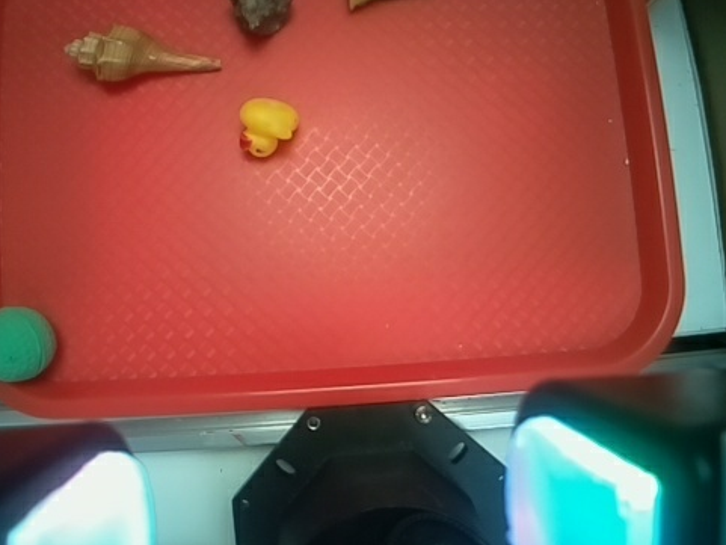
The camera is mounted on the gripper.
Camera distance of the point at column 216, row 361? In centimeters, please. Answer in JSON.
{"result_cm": 27.5}
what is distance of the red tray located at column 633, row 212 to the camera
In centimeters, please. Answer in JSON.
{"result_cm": 30.1}
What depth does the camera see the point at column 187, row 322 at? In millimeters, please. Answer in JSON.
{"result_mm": 275}
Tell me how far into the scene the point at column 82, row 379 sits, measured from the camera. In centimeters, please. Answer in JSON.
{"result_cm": 26.8}
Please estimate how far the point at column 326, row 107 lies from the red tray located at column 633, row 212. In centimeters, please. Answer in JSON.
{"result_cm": 19.3}
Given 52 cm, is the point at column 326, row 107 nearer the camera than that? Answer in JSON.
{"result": true}
